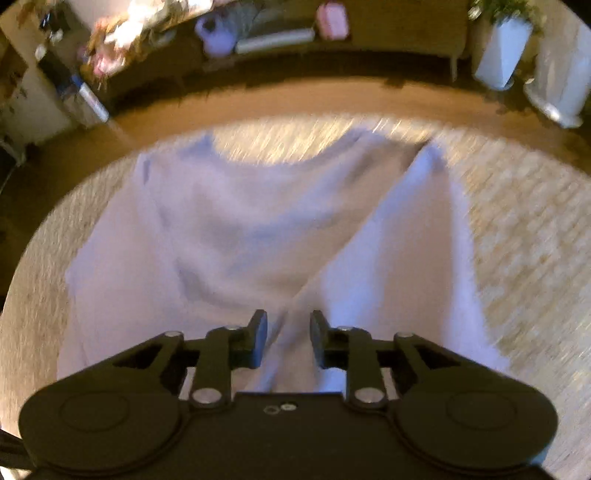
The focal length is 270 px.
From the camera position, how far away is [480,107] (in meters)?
0.78

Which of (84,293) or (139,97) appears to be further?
(139,97)

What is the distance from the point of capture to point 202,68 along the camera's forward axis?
3.990 feet

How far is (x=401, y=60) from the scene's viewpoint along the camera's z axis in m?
0.98

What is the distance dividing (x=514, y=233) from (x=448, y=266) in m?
0.07

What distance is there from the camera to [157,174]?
28.0cm

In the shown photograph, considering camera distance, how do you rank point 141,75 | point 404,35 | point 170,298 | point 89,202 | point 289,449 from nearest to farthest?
point 289,449, point 170,298, point 89,202, point 404,35, point 141,75

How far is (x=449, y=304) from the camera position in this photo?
5.85 inches

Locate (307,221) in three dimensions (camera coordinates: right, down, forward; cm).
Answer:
(1.5, -2.0, 20.2)

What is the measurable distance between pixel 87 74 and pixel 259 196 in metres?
2.07

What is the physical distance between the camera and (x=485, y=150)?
0.615ft

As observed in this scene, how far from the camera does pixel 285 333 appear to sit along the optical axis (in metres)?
0.15

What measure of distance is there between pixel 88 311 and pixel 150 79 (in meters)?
1.65

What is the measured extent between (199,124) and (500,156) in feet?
3.89

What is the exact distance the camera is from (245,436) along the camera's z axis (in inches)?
1.78

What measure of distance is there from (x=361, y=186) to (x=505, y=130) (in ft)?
3.27

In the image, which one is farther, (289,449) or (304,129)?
(304,129)

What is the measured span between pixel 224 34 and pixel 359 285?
55.51 inches

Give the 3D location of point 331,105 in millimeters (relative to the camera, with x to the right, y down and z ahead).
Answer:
(166, -542, 934)

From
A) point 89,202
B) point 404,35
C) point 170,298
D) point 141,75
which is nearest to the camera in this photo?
point 170,298

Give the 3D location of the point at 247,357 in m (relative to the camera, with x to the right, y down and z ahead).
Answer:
(-0.013, 0.036, 0.085)

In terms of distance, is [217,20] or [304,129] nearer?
[304,129]

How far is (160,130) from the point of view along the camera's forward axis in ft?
3.88
